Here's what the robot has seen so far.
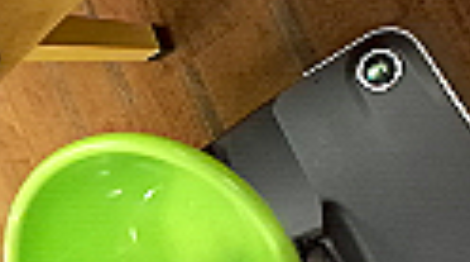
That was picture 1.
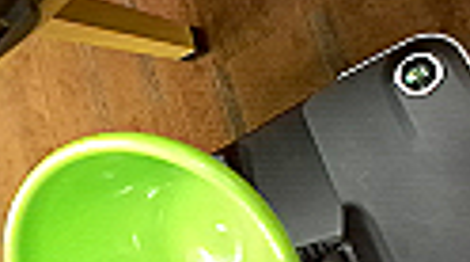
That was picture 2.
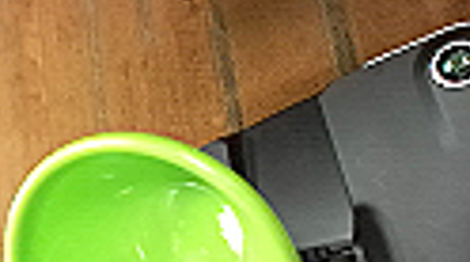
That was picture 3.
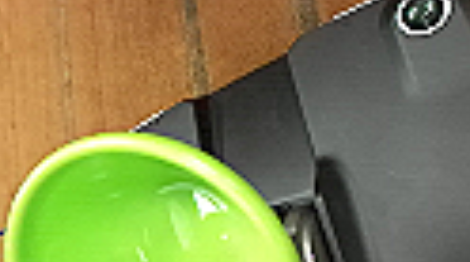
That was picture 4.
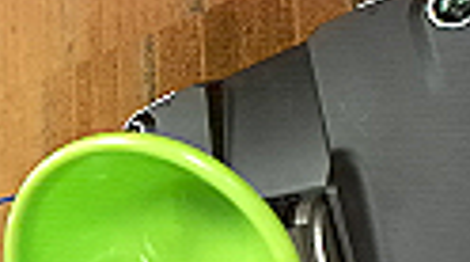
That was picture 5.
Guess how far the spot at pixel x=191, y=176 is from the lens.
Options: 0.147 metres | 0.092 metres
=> 0.147 metres
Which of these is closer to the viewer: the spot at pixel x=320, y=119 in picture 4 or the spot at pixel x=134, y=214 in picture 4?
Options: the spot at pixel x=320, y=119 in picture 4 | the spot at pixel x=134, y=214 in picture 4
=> the spot at pixel x=134, y=214 in picture 4
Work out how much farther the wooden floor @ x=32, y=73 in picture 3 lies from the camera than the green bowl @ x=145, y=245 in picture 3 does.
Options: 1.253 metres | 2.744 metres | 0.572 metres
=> 1.253 metres
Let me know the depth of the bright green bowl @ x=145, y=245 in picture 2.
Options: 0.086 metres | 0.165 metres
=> 0.165 metres
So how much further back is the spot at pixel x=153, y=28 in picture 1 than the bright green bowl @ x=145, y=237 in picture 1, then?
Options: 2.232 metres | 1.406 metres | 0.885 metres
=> 0.885 metres
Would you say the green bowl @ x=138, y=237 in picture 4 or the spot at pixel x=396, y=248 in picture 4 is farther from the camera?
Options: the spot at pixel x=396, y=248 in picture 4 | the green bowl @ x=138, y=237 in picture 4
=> the spot at pixel x=396, y=248 in picture 4
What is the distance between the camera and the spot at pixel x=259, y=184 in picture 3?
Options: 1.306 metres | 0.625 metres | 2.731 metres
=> 0.625 metres
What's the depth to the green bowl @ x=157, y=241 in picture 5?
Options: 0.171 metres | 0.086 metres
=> 0.171 metres
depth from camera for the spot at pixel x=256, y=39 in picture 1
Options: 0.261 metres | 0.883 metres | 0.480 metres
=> 0.883 metres
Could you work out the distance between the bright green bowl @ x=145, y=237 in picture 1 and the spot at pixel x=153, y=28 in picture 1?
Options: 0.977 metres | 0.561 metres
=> 0.977 metres
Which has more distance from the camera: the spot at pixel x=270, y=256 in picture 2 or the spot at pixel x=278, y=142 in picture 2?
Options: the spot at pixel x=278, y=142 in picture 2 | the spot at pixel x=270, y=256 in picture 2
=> the spot at pixel x=278, y=142 in picture 2
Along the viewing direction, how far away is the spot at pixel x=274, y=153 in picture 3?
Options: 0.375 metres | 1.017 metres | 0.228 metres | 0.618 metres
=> 0.618 metres
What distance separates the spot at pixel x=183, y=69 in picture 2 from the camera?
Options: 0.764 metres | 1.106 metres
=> 1.106 metres
